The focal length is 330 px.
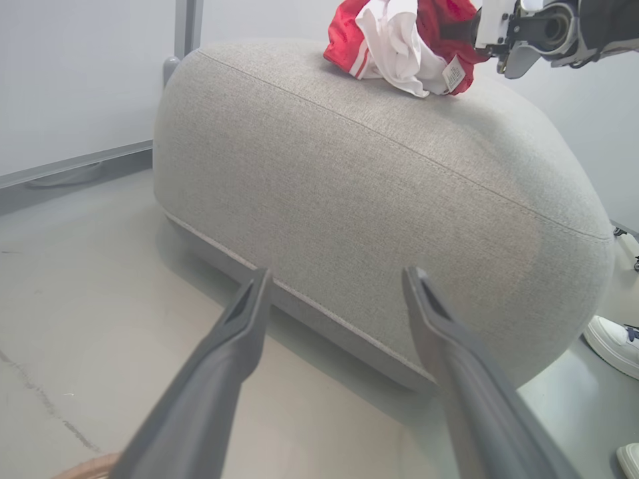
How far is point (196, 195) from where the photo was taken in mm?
420

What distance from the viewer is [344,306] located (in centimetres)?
38.1

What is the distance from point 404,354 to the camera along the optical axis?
0.37 m

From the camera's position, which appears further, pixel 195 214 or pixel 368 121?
pixel 195 214

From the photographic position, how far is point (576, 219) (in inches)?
10.69

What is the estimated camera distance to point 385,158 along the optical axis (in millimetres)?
298

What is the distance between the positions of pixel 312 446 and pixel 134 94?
2.158 ft

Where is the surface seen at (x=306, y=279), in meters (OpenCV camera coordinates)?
(-0.015, 0.048, 0.390)

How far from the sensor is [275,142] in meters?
0.34

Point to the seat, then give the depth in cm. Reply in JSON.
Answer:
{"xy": [383, 186], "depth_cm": 30.1}

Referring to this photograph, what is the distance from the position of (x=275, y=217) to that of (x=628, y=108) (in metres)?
1.31

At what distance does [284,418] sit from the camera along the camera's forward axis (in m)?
0.41

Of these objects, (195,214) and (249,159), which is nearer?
(249,159)

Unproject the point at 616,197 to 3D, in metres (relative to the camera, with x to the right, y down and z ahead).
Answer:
(1.121, -0.156, 1.131)

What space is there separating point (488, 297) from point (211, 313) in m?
0.38

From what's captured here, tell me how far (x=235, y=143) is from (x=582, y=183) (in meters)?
0.37

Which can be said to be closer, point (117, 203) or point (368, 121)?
point (368, 121)

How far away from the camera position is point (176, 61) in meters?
0.64
